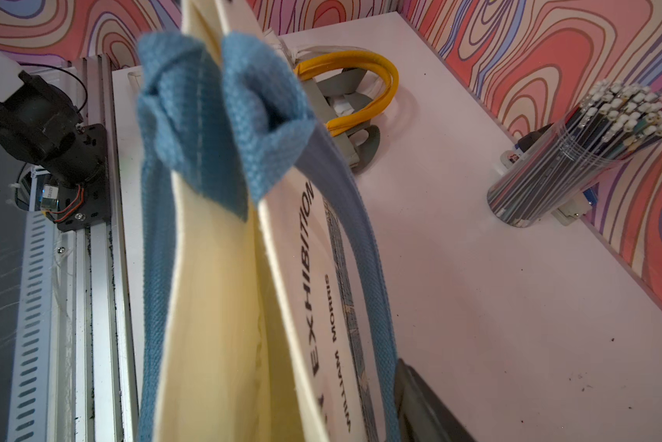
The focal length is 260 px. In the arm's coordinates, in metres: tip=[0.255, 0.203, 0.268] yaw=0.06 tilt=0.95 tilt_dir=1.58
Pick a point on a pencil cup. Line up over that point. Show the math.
Pencil cup: pixel (556, 169)
Spot straight below the gripper: (302, 380)
Gap right in the image ≈ 0.314 m
Gap up in the image ≈ 0.226 m
Image right, in the arm's axes = (cos(yaw), sin(yaw)) = (cos(0.06), sin(0.06)) = (0.998, 0.060)
Image up, in the arm's axes = (-sin(yaw), cos(yaw)) = (-0.060, 0.998)
Move = gap right × image right + gap up × image up = 0.314 × (0.998, 0.060) + 0.226 × (-0.060, 0.998) = (0.300, 0.244) m
New position = tip + move = (0.255, 0.203) + (0.300, 0.244) = (0.555, 0.447) m
Length of the move = √(0.300² + 0.244²) = 0.387 m
Lined up to begin with (within 0.02 m)? 0.387 ≥ 0.02, so no
